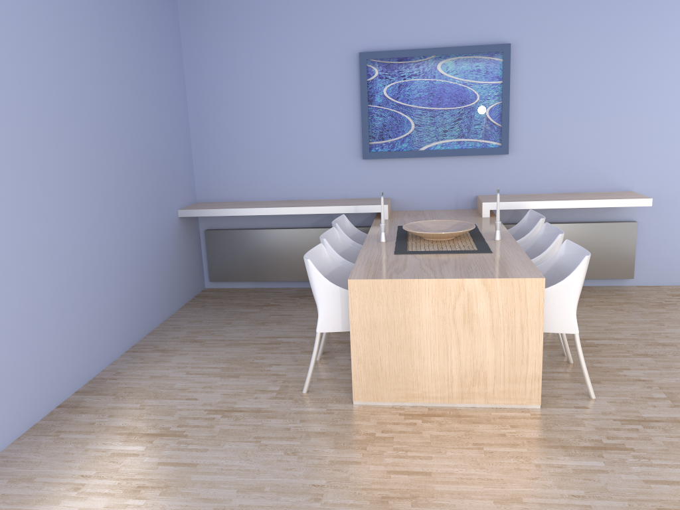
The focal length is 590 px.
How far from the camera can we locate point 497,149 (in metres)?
5.03

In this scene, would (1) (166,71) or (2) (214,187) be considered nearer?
(1) (166,71)

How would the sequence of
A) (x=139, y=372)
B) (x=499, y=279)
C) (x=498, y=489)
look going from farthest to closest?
(x=139, y=372), (x=499, y=279), (x=498, y=489)

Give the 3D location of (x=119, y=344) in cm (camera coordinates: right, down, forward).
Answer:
(-154, 62, 410)

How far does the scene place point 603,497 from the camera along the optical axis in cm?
239

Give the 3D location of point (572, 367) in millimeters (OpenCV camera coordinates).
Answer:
(1426, 690, 3609)

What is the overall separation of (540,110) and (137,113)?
3275mm

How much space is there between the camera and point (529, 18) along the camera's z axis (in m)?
4.84

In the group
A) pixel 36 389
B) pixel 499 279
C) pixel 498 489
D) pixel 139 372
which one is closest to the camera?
pixel 498 489

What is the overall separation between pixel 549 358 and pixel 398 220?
66.2 inches

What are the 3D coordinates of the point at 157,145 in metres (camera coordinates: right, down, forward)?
(-1.47, -0.89, 4.74)

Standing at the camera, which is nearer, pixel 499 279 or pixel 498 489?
pixel 498 489

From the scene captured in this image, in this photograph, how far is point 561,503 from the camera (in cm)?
236

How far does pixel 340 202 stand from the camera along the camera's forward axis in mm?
5117

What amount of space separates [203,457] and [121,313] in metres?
1.69

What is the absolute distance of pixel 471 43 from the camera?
16.2 feet

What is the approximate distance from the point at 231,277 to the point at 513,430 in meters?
3.35

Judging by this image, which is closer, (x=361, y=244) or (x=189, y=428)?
(x=189, y=428)

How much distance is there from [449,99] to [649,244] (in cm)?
214

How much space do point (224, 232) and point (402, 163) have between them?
1768mm

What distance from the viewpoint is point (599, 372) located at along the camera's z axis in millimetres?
3520

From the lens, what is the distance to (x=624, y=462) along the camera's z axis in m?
2.62

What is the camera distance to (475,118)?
501cm
